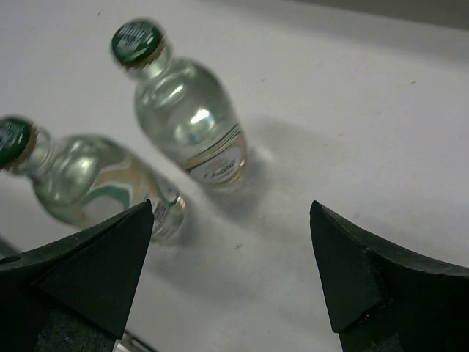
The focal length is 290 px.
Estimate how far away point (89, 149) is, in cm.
16.8
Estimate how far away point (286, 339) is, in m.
0.231
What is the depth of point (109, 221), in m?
0.113
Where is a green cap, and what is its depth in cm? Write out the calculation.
Position in the image: (135, 40)
Opposite edges: (117, 59), (153, 23)
Apparent span = sqrt((153 - 117)^2 + (59 - 23)^2) = 51 px
Real span: about 2.6 cm
Depth = focal length * real span / apparent span = 290 * 2.6 / 51 = 14.8 cm
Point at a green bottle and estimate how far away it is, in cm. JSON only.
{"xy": [86, 177], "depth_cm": 16.5}
